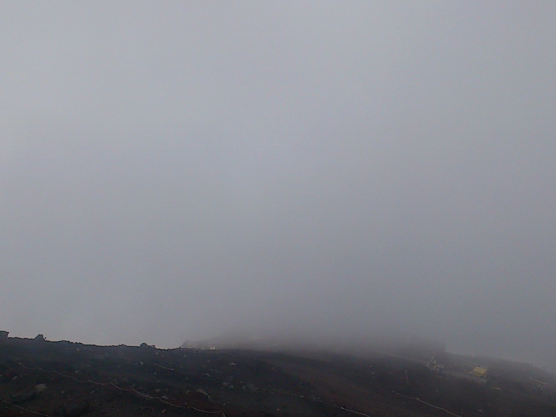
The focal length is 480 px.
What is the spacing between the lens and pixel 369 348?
38533 millimetres

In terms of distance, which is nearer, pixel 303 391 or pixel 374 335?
pixel 303 391

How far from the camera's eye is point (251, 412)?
1350cm

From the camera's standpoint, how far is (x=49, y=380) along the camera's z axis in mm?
12176

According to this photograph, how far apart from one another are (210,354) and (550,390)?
1745 centimetres

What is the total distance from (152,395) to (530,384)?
71.1 ft

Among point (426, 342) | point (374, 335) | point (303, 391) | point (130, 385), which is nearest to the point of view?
point (130, 385)

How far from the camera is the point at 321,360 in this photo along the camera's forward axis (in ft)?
88.3

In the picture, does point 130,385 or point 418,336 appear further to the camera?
point 418,336

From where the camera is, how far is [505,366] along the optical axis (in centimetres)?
3270

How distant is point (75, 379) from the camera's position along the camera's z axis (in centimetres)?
1274

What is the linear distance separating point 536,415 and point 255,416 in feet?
43.6

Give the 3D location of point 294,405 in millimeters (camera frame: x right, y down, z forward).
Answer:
(561, 6430, 15867)

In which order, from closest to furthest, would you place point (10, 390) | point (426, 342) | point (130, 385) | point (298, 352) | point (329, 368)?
point (10, 390) < point (130, 385) < point (329, 368) < point (298, 352) < point (426, 342)

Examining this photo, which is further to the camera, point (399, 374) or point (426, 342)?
point (426, 342)

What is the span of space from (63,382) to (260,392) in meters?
6.64

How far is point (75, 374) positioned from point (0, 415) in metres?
4.27

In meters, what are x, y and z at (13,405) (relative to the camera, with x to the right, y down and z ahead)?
(-5.63, 4.19, 10.38)

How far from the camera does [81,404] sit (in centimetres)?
1105

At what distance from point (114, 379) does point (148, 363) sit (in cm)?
368

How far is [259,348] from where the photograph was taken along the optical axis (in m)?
36.2

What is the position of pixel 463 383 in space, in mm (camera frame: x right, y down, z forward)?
(9247, 8684, 24125)

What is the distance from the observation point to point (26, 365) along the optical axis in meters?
13.4
